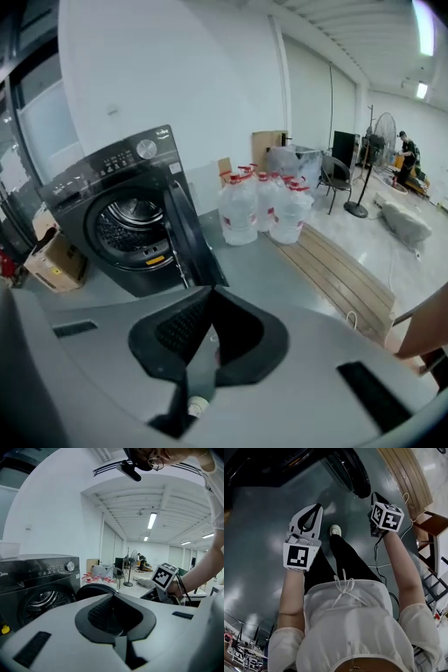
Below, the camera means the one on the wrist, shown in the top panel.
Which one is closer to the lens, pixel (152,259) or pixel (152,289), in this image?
Pixel (152,259)

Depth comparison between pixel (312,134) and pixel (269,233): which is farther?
Pixel (312,134)

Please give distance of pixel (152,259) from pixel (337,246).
1476 millimeters

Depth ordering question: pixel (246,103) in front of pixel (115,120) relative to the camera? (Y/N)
N

